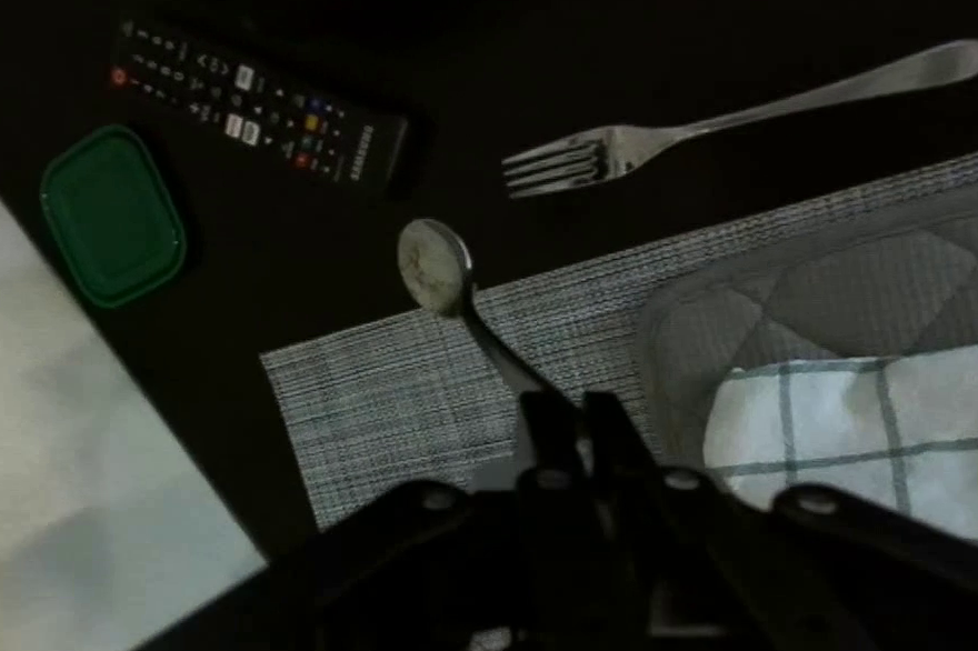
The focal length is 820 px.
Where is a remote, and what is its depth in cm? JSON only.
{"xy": [262, 107], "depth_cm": 39.6}
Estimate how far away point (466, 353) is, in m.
0.405
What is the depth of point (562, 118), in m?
0.356
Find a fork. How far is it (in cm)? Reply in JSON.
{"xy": [701, 123], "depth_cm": 33.2}
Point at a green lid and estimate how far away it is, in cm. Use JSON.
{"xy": [115, 218], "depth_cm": 47.5}
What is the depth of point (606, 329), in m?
0.371
